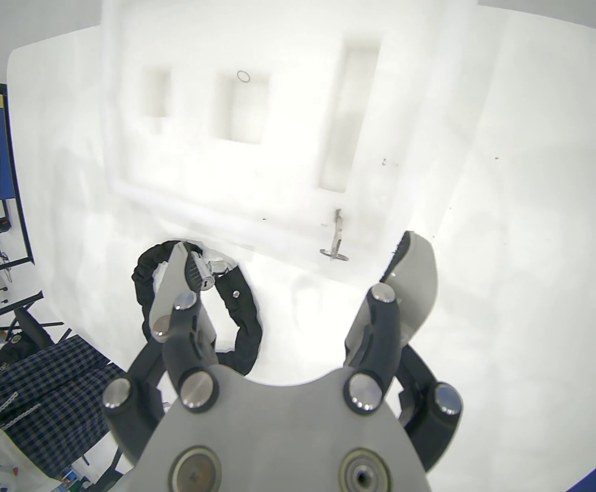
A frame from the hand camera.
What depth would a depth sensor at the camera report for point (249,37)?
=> 15.4 cm
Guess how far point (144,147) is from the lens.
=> 21.7 cm
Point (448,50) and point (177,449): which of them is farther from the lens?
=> point (448,50)
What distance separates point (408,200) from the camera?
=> 13.6 cm
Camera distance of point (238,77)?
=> 16.7 cm
